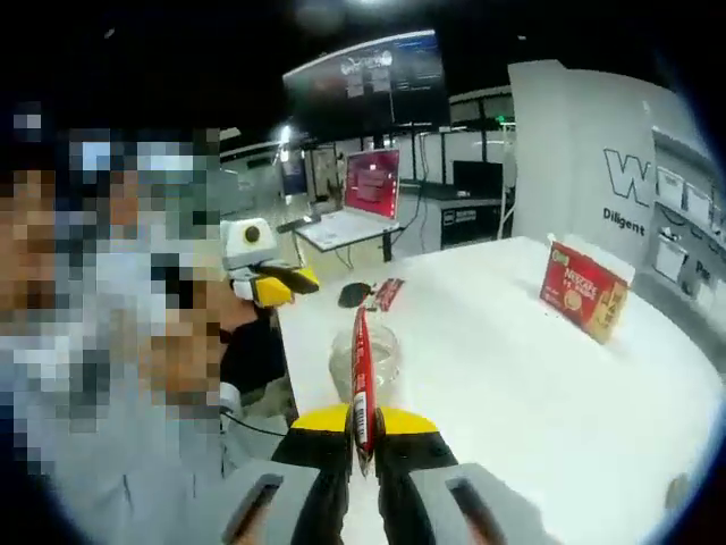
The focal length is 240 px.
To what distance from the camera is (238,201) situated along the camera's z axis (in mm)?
4384

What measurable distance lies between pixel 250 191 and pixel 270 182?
490 mm

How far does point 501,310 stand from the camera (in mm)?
513

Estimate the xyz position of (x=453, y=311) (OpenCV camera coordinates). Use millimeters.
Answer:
(204, 39, 528)

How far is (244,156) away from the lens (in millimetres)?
4034

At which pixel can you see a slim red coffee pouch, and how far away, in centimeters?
(361, 369), 13.3 centimeters

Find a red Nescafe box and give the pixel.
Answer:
(584, 292)

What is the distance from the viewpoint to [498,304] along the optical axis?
0.54 m

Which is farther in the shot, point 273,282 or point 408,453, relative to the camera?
point 273,282

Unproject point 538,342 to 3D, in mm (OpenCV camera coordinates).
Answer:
(365, 100, 402)

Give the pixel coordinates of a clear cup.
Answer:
(380, 353)

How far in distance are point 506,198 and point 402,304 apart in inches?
92.78

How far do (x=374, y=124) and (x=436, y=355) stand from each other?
0.66m

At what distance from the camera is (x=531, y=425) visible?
0.840 feet

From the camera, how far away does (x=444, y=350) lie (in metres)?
0.43

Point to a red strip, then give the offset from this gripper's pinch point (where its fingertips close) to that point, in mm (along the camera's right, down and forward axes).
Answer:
(390, 293), offset (55, -59, 481)

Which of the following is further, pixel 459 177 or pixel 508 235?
pixel 459 177

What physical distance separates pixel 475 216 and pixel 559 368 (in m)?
2.38

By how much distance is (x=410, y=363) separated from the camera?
0.41 metres

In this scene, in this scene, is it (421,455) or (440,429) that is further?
(440,429)

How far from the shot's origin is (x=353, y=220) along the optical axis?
800mm
